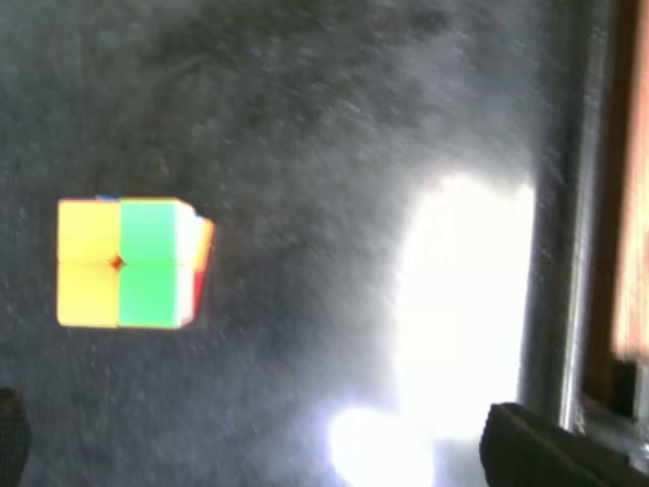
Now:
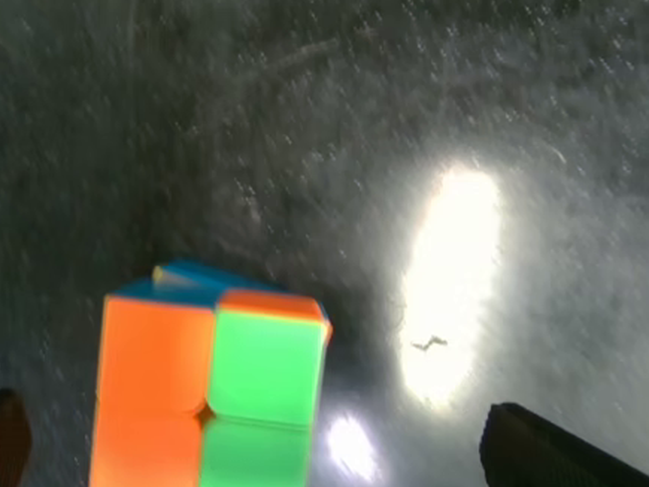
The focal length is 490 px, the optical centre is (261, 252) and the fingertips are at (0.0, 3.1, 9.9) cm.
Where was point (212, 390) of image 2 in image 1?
[120, 247]
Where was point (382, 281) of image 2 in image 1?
[251, 202]
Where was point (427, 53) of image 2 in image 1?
[261, 55]
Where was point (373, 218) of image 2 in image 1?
[239, 162]
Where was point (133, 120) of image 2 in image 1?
[84, 117]
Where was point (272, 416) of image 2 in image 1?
[153, 257]
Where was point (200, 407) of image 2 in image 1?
[114, 257]
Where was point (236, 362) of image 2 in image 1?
[131, 229]
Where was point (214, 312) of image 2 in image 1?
[118, 202]
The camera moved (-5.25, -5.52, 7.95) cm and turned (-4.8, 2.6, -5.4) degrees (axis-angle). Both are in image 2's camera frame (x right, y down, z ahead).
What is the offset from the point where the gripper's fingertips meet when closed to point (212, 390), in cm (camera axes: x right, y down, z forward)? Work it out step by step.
Match in image 1: (120, 247)
Lens distortion: small
With the camera's turn undone = (120, 247) rotated by (4.8, -2.6, 5.4) degrees = (98, 191)
Disparity in y = 191 − 390 = -199 px
Pixels from centre = 191 − 252 = -61 px
Depth = (focal length × move down − pixels from centre × move ahead) ÷ disparity = (490 × (-5.52) − (-61) × 7.95) ÷ (-199) = (-2704.8 − (-484.95)) ÷ (-199) = -2219.85 ÷ (-199) = 11.2 cm
Right of the camera = (x − centre x) × depth ÷ focal length = (212 − 261) × 11.2 ÷ 490 = -1.1 cm
Down from the camera = (y − centre y) × depth ÷ focal length = (390 − 252) × 11.2 ÷ 490 = 3.2 cm
Offset = (right, down, depth) − fingertips = (-1.1, 3.2, 11.2) − (0.0, 3.1, 9.9) = (-1.1, 0.1, 1.3) cm
Would closing now pinch that exact spot? maybe
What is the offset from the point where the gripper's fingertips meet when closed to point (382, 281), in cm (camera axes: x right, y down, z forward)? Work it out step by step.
Match in image 1: (251, 202)
Lens distortion: small
With the camera's turn undone = (251, 202) rotated by (4.8, -2.6, 5.4) degrees = (235, 158)
Disparity in x = 235 − 382 = -147 px
Pixels from centre = 235 − 261 = -26 px
Depth = (focal length × move right − pixels from centre × move ahead) ÷ disparity = (490 × (-5.25) − (-26) × 7.95) ÷ (-147) = (-2572.5 − (-206.7)) ÷ (-147) = -2365.8 ÷ (-147) = 16.1 cm
Right of the camera = (x − centre x) × depth ÷ focal length = (382 − 261) × 16.1 ÷ 490 = 4.0 cm
Down from the camera = (y − centre y) × depth ÷ focal length = (281 − 252) × 16.1 ÷ 490 = 1.0 cm
Offset = (right, down, depth) − fingertips = (4.0, 1.0, 16.1) − (0.0, 3.1, 9.9) = (4.0, -2.1, 6.2) cm
Would closing now pinch that exact spot? no
